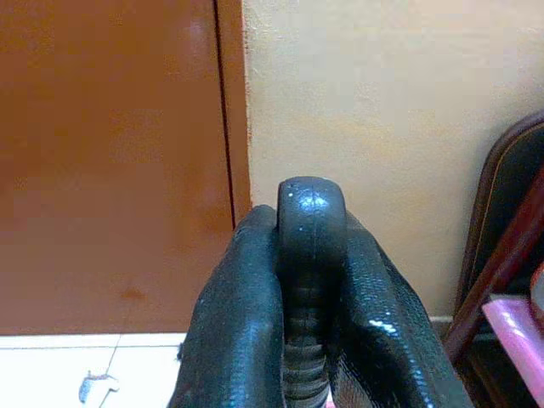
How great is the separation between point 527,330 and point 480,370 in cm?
18.6

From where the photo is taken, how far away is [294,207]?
0.069m

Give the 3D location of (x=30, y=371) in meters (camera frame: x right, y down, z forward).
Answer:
(-0.614, 0.431, 0.864)

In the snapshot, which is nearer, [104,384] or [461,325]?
[461,325]

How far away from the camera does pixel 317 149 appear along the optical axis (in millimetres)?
618

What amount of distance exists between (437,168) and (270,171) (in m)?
0.310

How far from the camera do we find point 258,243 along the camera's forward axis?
2.81 inches

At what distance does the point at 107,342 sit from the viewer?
0.918 m

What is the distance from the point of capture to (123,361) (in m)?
0.880

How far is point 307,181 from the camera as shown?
0.245 ft

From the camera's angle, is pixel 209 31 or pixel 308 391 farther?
pixel 209 31

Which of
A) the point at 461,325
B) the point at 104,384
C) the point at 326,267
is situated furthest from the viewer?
the point at 104,384

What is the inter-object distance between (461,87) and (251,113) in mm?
346

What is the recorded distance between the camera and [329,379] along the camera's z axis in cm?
7.6

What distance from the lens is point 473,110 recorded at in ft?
1.895

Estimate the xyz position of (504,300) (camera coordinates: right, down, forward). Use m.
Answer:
(0.407, 0.178, 0.607)

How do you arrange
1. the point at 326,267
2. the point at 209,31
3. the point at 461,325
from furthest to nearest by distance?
1. the point at 461,325
2. the point at 209,31
3. the point at 326,267

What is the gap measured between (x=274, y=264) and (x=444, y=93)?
1.956 ft

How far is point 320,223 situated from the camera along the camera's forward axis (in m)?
0.067

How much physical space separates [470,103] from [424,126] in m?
0.078

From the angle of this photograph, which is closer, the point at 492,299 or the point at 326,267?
the point at 326,267

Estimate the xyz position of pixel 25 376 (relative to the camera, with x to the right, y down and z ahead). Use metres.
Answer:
(-0.618, 0.440, 0.853)

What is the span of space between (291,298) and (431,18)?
1.840ft
